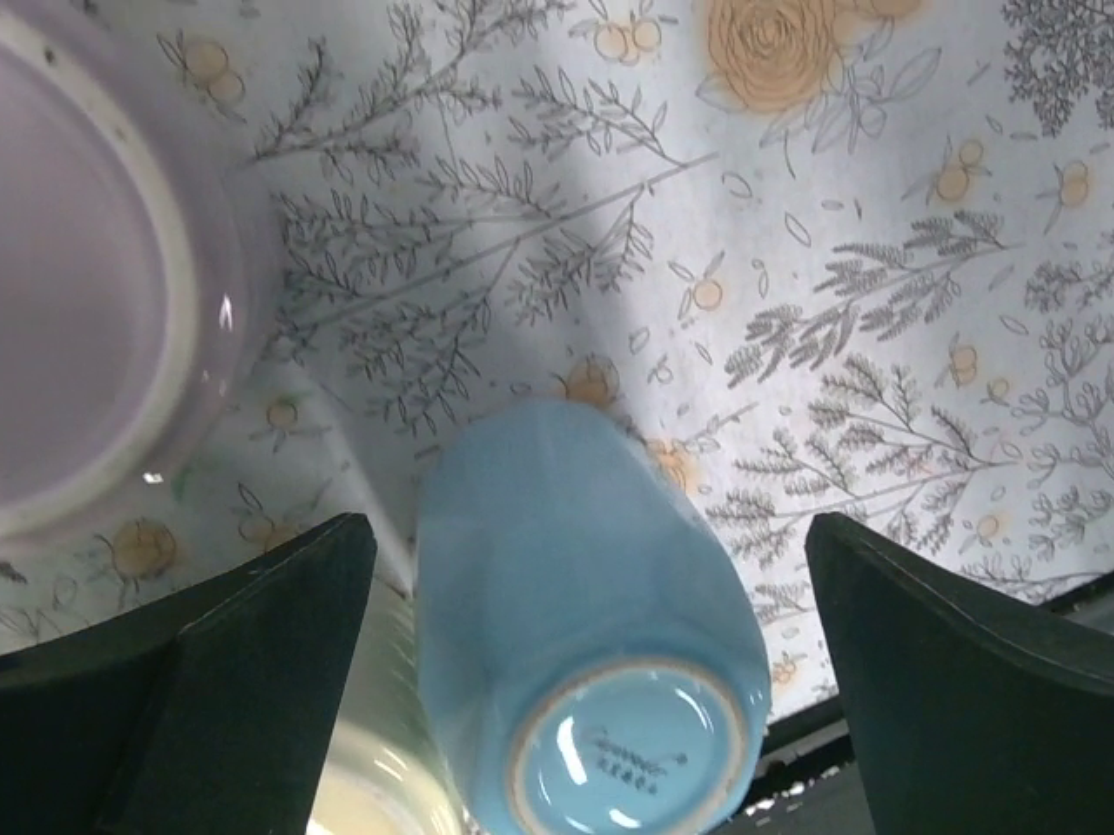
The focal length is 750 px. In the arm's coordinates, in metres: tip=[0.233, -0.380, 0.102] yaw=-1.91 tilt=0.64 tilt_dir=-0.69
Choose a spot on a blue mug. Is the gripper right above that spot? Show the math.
Blue mug: pixel (594, 674)
Spot straight below the gripper: (548, 444)
Error right in the image ≈ -0.005 m (measured parallel to the ground, though from here the point appears right of the landing spot)
Error up in the image ≈ -0.021 m
Image right, in the arm's axes = (cos(yaw), sin(yaw)) = (cos(-1.91), sin(-1.91)) = (-0.333, -0.943)
Image up, in the arm's axes = (-sin(yaw), cos(yaw)) = (0.943, -0.333)
Move = error right × image right + error up × image up = -0.005 × (-0.333, -0.943) + (-0.021) × (0.943, -0.333) = (-0.018, 0.012) m
Goal = tip + move = (0.233, -0.380) + (-0.018, 0.012) = (0.215, -0.368) m
Distance to move = √((-0.018)² + 0.012²) = 0.022 m
Lined up (within 0.02 m)? 0.022 ≥ 0.02, so no
